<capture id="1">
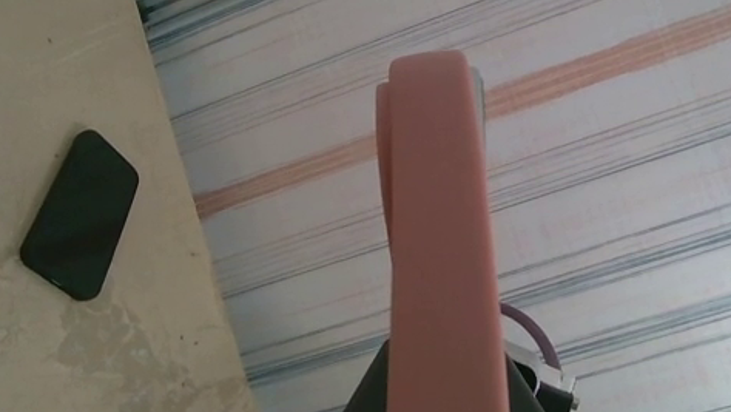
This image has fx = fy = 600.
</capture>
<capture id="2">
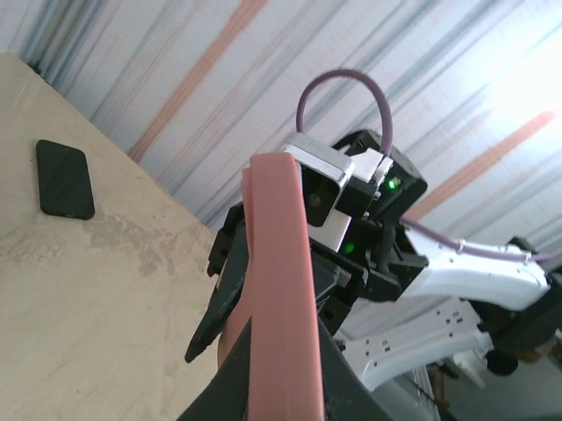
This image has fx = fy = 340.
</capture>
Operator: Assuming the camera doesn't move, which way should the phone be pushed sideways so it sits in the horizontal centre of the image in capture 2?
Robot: Right
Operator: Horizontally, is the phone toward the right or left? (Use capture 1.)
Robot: Left
